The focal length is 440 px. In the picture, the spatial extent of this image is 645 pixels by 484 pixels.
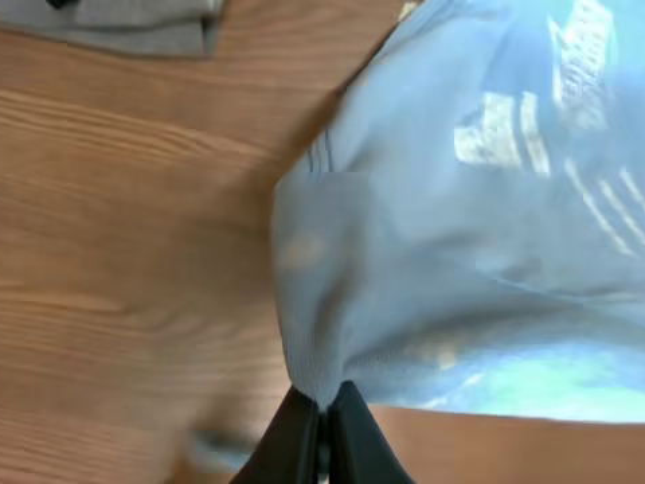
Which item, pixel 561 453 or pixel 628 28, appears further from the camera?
pixel 561 453

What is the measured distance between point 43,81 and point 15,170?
0.078m

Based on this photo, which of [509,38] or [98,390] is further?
[98,390]

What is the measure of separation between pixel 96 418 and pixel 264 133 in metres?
0.306

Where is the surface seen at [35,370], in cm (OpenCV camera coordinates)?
(-26.1, 11.7, 39.6)

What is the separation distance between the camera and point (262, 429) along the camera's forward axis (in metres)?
0.416

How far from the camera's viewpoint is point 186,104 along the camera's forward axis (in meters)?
0.366

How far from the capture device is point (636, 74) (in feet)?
1.188

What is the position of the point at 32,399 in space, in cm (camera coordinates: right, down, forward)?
(-26.7, 14.6, 40.1)

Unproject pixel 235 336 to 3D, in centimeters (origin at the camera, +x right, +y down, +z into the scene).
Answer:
(-7.9, 8.7, 40.0)

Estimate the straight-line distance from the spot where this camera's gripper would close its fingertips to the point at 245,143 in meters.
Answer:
0.310

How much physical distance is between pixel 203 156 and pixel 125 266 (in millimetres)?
120

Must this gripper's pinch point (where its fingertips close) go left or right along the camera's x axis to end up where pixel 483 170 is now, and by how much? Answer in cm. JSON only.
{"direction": "right", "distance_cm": 13.5}

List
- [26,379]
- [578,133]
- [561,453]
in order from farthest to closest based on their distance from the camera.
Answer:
[561,453] → [26,379] → [578,133]

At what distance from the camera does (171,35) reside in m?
0.331

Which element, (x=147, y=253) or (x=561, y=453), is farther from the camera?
(x=561, y=453)

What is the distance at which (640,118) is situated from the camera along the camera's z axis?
1.196 ft

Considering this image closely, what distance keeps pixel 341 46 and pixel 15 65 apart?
0.878 ft

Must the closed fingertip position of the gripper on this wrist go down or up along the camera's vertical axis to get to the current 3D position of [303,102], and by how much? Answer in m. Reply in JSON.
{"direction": "up", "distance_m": 0.152}

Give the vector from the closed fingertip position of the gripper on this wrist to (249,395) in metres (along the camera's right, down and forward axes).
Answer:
(-0.069, 0.111, 0.315)

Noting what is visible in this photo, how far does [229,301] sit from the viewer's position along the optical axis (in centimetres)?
39.5

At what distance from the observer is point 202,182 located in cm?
37.7

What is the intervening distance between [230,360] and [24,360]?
0.185 metres

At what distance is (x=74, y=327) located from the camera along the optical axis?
1.285 ft

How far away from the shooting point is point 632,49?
360 mm

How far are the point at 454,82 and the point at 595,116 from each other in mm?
125

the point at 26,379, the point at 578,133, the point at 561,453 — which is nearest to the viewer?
the point at 578,133
